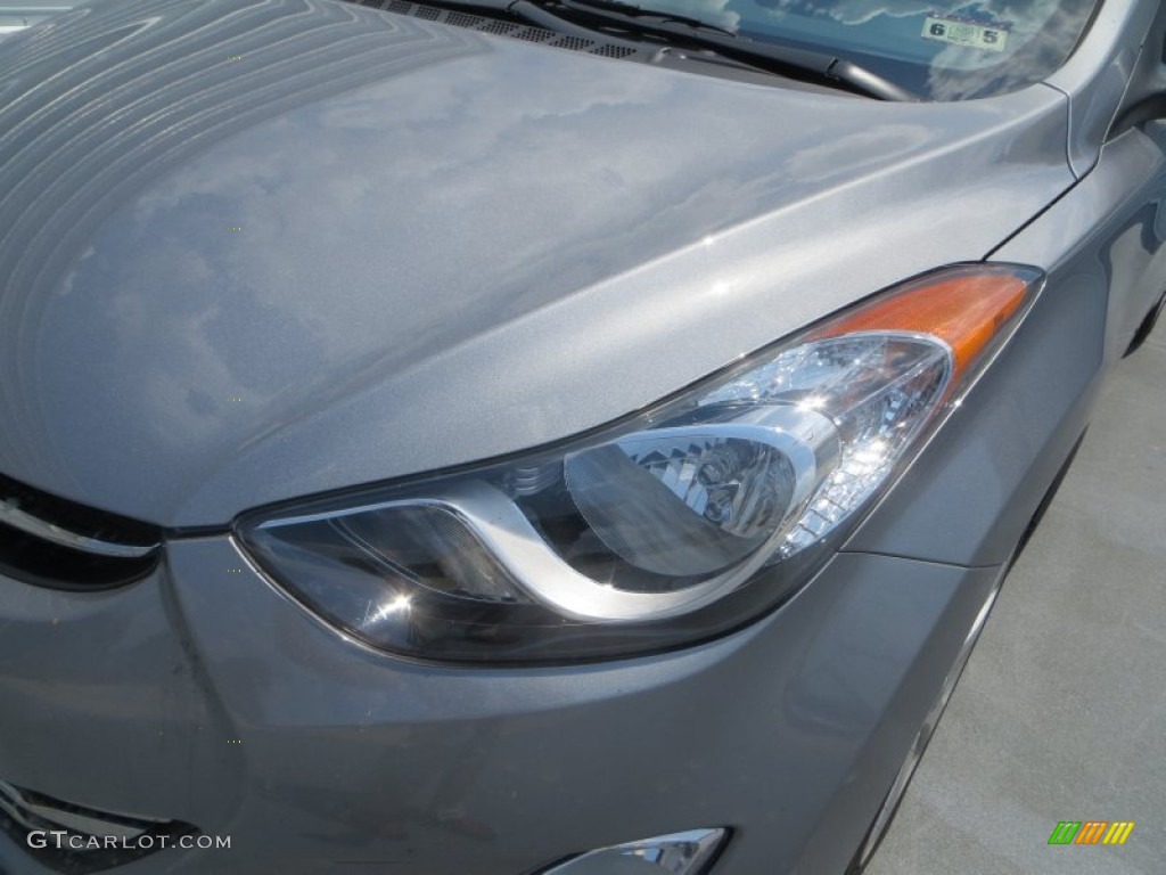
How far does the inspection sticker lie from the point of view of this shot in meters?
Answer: 1.87
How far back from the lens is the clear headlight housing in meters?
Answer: 1.32
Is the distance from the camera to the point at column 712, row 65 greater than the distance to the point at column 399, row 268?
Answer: Yes
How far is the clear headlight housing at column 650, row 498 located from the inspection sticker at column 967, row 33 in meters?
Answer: 0.86
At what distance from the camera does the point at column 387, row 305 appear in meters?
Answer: 1.42
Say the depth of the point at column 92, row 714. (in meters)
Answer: 1.30
